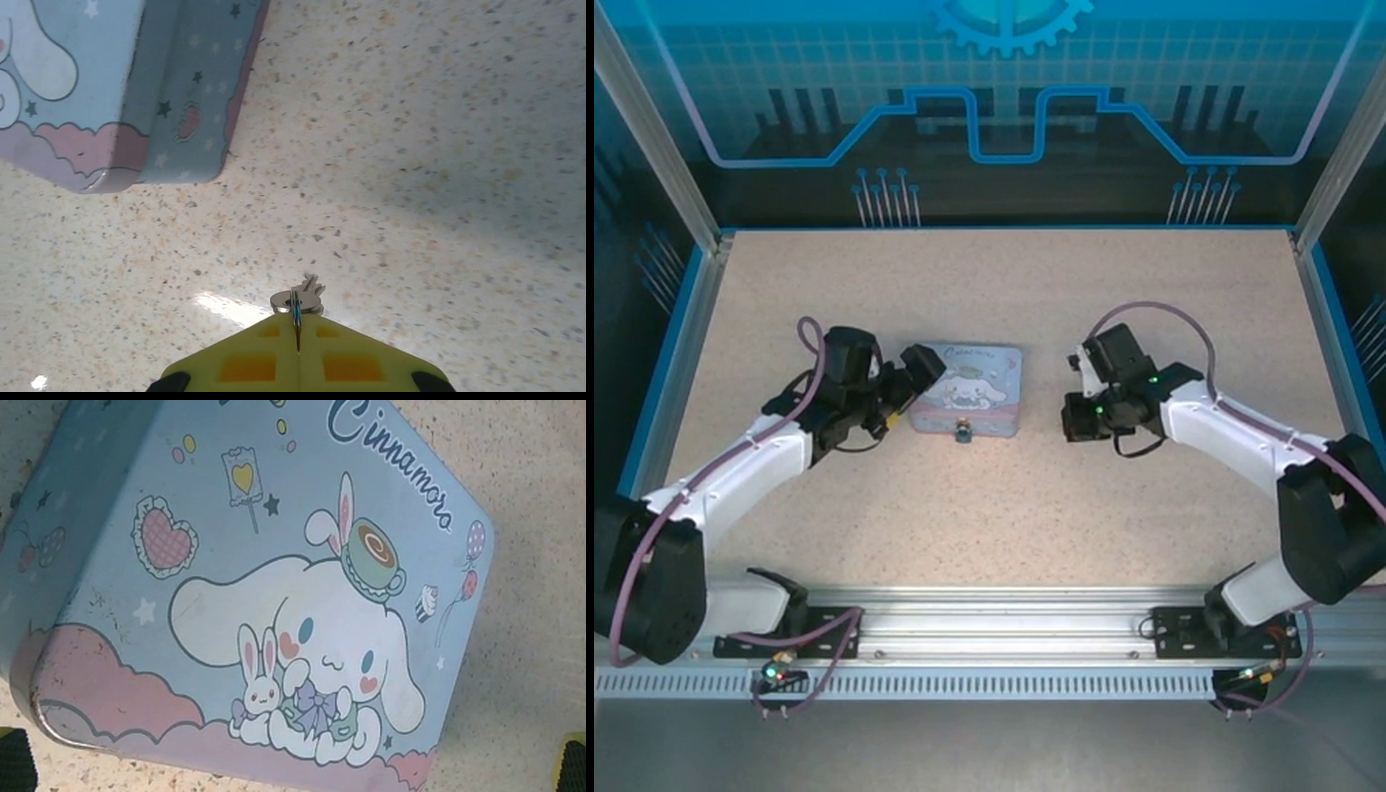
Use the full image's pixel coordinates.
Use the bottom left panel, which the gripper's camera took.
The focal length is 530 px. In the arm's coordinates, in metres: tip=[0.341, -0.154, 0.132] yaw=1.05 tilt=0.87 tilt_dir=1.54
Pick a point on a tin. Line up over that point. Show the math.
Tin: at (255, 549)
Going straight down, the gripper lands at: (149, 692)
Offset right in the picture ~ 0.034 m
Offset up in the picture ~ 0.032 m
Picture right, in the arm's axes = (cos(yaw), sin(yaw)) = (cos(1.05), sin(1.05)) = (0.498, 0.867)
Picture up, in the arm's axes = (-sin(yaw), cos(yaw)) = (-0.867, 0.498)
Move = offset right * picture right + offset up * picture up = 0.034 * (0.498, 0.867) + 0.032 * (-0.867, 0.498) = (-0.011, 0.045) m
Goal = tip + move = (0.341, -0.154) + (-0.011, 0.045) = (0.330, -0.109) m
Length of the move = sqrt((-0.011)**2 + 0.045**2) = 0.046 m
Already lined up (within 0.02 m)? 0.046 >= 0.02, so no
